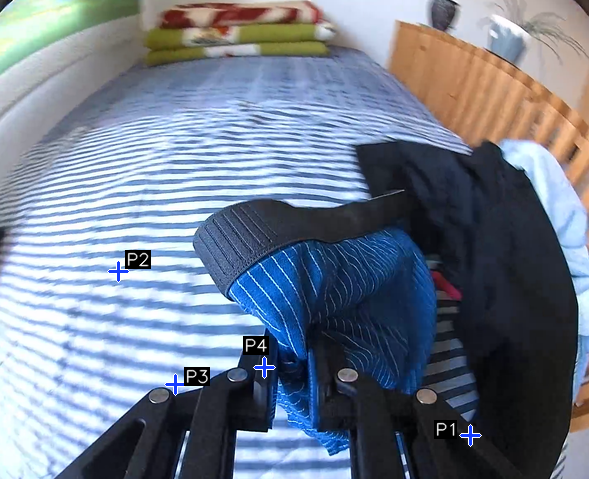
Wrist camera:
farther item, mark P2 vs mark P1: mark P2
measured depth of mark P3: 7.4 in
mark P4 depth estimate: 3.1 in
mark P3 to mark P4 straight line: 6.8 in
